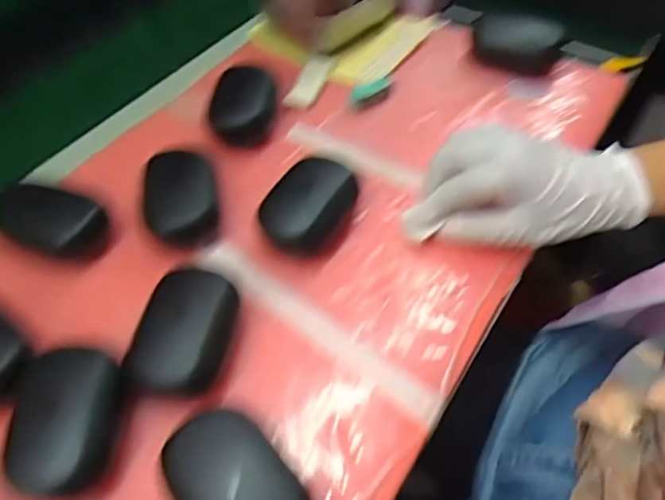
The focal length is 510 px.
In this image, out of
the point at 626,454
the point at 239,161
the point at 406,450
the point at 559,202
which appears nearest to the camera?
the point at 626,454

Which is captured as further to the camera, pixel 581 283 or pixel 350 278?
pixel 581 283

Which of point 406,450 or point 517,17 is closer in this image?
point 406,450

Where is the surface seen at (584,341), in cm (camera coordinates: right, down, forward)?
(21.6, 7.9, 43.6)

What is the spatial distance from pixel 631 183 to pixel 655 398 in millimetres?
166

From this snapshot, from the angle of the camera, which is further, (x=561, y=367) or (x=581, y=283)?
(x=581, y=283)

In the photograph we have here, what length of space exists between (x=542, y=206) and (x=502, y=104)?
163 millimetres

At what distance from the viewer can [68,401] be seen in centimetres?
28.3

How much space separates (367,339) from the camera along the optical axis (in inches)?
12.85

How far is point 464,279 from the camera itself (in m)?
0.344

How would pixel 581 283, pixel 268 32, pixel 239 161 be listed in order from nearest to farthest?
1. pixel 239 161
2. pixel 268 32
3. pixel 581 283

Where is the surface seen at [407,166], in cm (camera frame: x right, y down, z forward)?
(6.2, -6.9, 42.1)

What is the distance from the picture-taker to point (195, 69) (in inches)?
19.08

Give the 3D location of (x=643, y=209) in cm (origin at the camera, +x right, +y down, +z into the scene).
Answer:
(20.1, -2.6, 32.8)

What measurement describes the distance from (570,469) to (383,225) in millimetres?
198

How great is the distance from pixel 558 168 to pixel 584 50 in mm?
243

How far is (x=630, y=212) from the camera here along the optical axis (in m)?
0.330

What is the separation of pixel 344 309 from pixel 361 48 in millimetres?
284

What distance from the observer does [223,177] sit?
39.0 cm

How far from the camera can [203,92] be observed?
44.1 centimetres

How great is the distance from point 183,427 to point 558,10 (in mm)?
486

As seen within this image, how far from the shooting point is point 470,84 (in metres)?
0.462

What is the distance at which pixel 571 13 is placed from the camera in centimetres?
48.4
